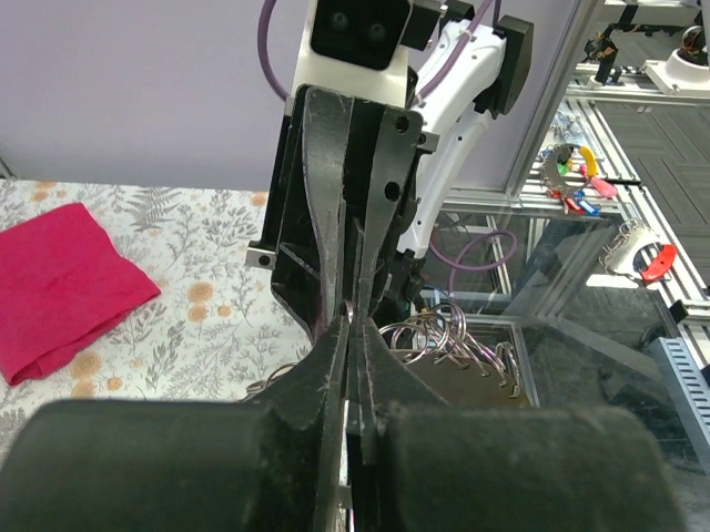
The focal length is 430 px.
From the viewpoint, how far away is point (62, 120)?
778 millimetres

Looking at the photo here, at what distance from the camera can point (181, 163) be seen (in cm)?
84.2

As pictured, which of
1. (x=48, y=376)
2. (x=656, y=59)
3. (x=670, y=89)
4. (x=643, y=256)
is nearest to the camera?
(x=48, y=376)

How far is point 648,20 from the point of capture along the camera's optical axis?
0.70 meters

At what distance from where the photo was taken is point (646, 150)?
8.142 feet

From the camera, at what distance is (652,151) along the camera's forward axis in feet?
8.12

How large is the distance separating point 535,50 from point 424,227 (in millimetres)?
367

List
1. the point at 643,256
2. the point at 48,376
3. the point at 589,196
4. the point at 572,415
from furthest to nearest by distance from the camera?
1. the point at 589,196
2. the point at 643,256
3. the point at 48,376
4. the point at 572,415

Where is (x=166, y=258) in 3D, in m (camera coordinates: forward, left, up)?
(0.714, 0.317, 0.022)

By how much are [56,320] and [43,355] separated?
0.178ft

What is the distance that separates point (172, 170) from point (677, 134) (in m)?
2.98

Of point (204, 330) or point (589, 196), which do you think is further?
point (589, 196)

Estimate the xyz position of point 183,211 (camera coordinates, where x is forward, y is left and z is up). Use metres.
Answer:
(0.788, 0.319, 0.112)

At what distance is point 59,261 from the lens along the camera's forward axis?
678 millimetres

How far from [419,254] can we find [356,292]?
1.260 ft

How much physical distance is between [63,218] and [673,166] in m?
2.87

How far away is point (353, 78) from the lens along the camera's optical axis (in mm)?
212

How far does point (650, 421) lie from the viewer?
1.898 ft

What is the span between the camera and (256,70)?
2.298ft

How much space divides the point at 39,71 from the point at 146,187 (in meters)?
0.24

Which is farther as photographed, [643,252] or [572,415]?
[643,252]

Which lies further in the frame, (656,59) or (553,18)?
(656,59)

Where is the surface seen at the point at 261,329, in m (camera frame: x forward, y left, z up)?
(0.636, 0.142, -0.085)
